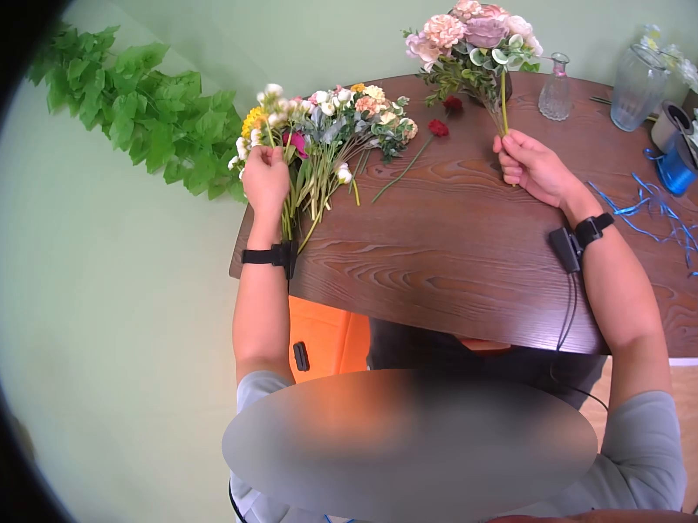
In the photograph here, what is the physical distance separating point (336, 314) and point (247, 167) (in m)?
0.624

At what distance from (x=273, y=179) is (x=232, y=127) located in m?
0.519

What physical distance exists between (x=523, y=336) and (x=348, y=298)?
0.314 metres

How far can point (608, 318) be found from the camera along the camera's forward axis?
0.225m

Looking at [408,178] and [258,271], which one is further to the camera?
[408,178]

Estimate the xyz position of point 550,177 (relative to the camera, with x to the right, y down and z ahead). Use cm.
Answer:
(27.8, -12.1, 28.5)

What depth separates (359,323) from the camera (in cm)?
94.5

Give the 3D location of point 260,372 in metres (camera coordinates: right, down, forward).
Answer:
(-0.125, 0.150, 0.330)

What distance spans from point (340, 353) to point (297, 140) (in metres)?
0.711

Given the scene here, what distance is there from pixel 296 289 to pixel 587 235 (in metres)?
0.549

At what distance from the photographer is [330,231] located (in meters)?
0.554

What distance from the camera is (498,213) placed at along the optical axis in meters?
0.387

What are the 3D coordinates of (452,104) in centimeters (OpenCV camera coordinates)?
(20.0, -32.3, 44.9)

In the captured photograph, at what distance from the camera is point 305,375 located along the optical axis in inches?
36.52

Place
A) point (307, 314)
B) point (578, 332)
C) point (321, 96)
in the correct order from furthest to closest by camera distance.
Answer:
point (307, 314) → point (321, 96) → point (578, 332)

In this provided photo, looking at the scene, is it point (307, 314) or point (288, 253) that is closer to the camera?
point (288, 253)

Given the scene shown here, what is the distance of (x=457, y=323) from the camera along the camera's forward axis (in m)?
0.386

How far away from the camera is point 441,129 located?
0.451 metres

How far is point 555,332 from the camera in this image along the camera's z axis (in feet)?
1.019

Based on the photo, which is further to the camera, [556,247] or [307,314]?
[307,314]

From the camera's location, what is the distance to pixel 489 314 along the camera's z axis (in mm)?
365

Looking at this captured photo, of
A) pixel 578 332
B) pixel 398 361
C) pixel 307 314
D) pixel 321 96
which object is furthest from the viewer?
pixel 307 314

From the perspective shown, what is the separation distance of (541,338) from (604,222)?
20.3cm
